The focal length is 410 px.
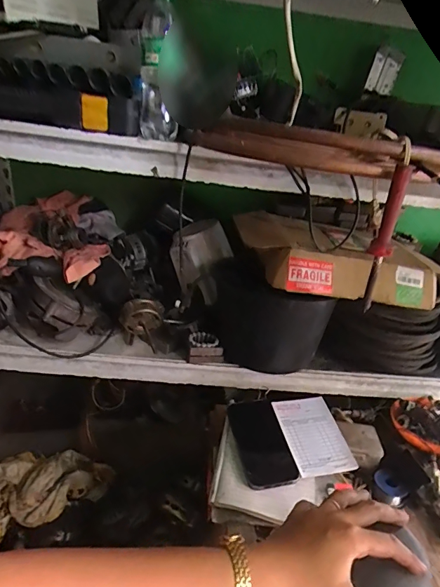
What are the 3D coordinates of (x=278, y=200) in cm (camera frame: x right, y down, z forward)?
(14.0, -22.0, 99.2)

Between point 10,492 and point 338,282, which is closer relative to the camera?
point 338,282

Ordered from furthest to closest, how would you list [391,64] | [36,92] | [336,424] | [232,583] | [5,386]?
[5,386]
[391,64]
[336,424]
[36,92]
[232,583]

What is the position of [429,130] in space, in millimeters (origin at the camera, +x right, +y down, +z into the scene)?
(375, -290, 742)

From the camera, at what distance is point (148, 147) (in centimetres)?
61.4

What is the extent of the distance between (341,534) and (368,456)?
0.352 meters

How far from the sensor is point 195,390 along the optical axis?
84.1 cm

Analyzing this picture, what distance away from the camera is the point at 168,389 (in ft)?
2.671

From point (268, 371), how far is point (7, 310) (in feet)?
1.656

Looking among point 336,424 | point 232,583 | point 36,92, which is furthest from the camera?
point 336,424

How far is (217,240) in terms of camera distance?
0.866m

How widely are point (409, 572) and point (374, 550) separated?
0.163ft

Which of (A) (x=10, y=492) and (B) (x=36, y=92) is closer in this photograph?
(B) (x=36, y=92)

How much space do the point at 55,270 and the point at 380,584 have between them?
0.679m

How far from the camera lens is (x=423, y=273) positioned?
68.5 cm

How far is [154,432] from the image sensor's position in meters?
0.866

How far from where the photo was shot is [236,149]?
599 millimetres

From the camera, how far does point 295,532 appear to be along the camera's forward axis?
1.217 feet

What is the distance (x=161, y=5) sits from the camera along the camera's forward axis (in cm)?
58.4

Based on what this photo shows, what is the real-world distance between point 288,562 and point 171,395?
53.0 cm

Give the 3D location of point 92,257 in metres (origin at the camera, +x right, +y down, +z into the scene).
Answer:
(-0.239, -0.065, 0.782)

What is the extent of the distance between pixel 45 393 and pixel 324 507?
2.917ft

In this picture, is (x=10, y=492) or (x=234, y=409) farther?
(x=10, y=492)
